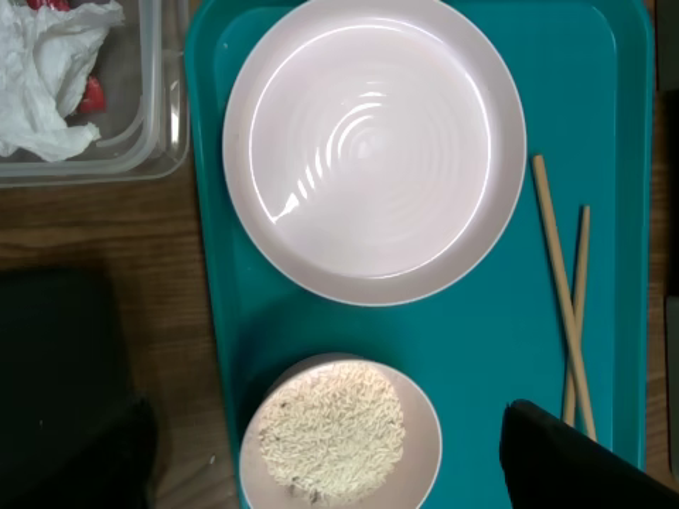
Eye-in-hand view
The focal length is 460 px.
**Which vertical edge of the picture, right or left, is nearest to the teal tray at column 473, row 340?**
Right.

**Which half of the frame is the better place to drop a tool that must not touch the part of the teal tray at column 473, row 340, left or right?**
Left.

